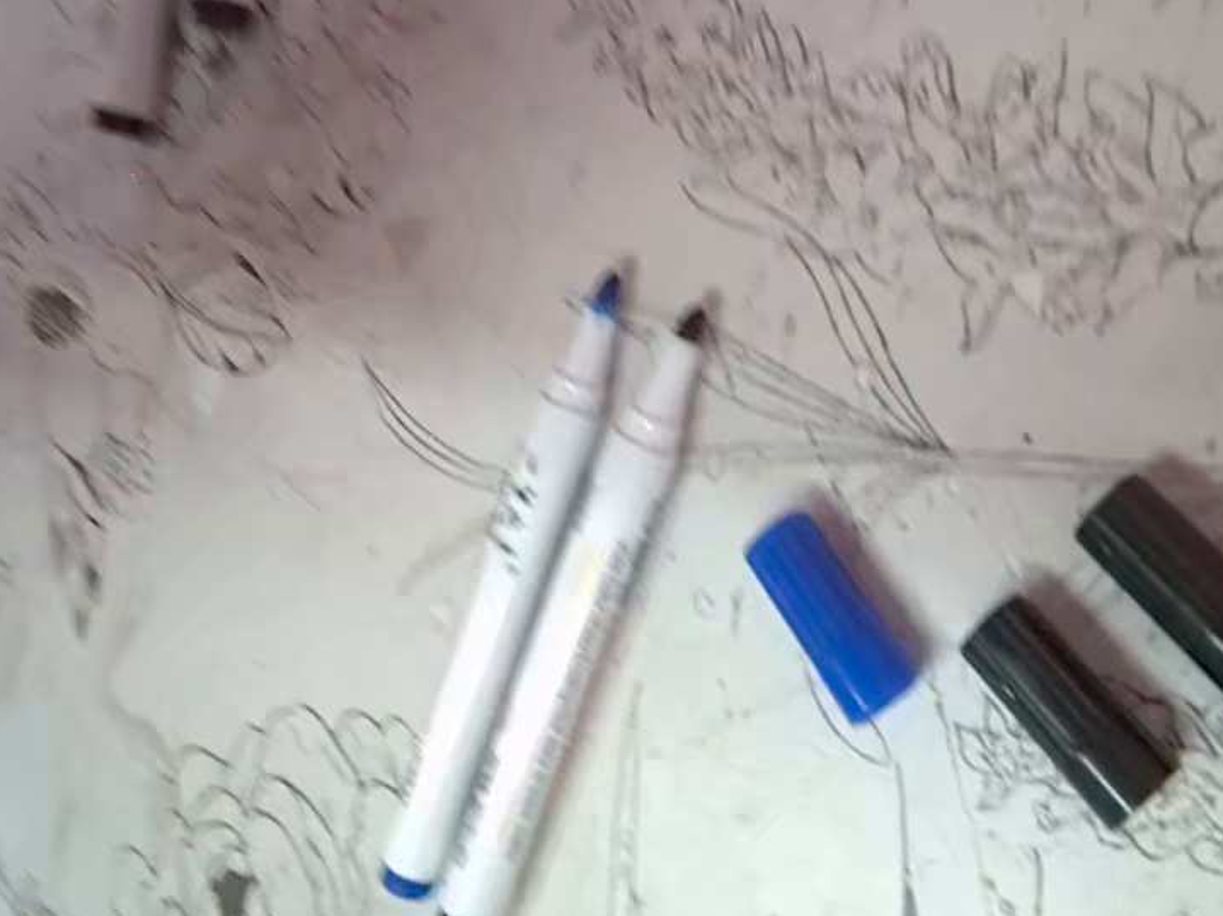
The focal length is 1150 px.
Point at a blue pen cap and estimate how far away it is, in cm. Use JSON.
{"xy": [835, 618], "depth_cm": 19.0}
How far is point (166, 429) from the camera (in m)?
0.286
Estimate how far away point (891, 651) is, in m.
0.188
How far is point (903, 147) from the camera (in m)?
0.194
